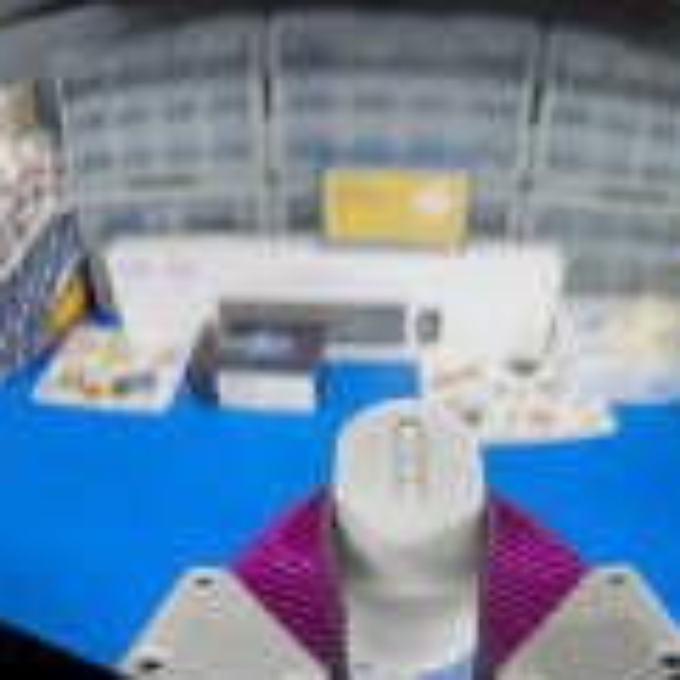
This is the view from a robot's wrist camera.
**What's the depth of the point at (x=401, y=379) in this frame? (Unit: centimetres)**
It's about 55.2 cm away.

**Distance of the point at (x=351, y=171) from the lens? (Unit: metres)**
It's 0.453 m away.

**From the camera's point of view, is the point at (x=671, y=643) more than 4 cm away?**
yes

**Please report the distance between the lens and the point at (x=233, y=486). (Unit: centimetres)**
That's 44.3 cm.

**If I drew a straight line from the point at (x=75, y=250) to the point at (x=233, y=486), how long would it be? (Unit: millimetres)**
I get 411 mm.

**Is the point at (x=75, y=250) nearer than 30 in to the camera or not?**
yes

